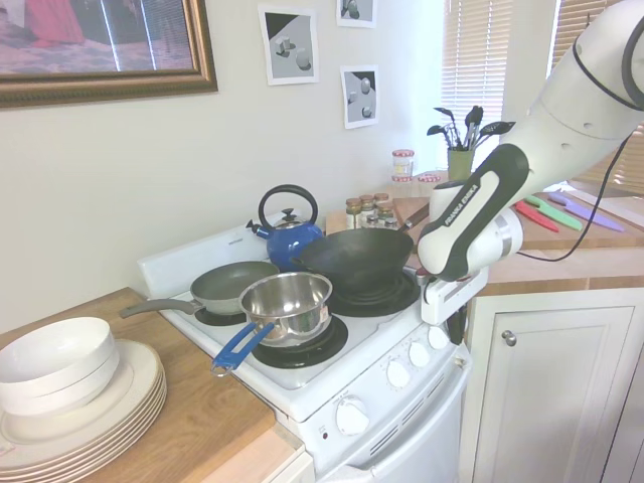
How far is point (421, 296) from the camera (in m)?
0.745
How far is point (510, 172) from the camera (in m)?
0.484
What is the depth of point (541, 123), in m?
0.464
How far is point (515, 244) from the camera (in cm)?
63.6
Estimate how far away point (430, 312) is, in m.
0.736
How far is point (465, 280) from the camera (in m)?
0.759
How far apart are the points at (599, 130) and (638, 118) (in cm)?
3.6
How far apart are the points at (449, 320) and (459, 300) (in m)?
0.058
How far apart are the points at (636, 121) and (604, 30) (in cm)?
10.2
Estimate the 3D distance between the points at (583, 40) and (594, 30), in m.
0.013
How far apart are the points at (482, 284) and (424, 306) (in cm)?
17.5
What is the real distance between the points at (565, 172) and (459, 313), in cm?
40.2
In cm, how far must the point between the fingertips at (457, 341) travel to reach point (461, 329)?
3.7
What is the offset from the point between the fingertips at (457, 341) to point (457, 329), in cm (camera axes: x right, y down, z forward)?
-1.1, -3.3, -3.2
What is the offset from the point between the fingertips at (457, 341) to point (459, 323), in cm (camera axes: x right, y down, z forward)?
-0.6, -4.5, -3.1
